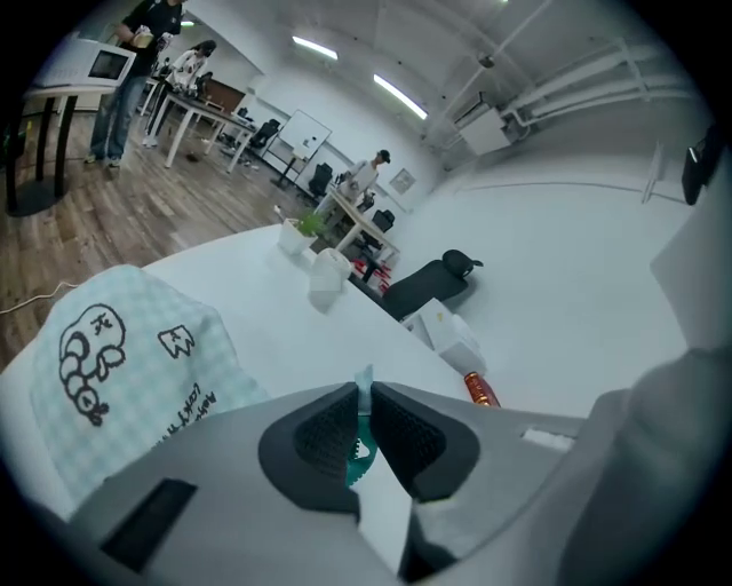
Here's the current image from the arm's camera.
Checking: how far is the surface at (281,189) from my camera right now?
~10.8 ft
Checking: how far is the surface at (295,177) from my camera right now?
~13.1 ft
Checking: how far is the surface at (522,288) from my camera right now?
~2.4 ft
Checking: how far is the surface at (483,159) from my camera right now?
~7.7 ft
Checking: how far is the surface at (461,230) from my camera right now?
~5.3 ft
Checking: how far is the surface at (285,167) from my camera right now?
~12.8 ft
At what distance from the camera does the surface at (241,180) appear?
~7.2 ft
